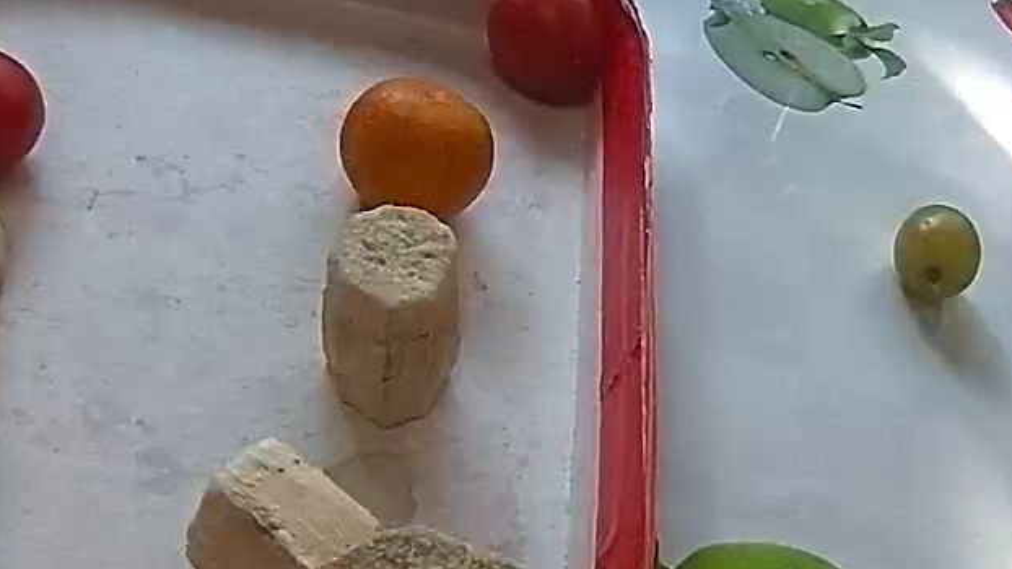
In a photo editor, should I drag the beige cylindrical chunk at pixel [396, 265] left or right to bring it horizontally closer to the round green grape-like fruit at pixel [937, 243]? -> right
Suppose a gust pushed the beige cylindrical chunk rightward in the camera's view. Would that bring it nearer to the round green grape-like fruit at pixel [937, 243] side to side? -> yes
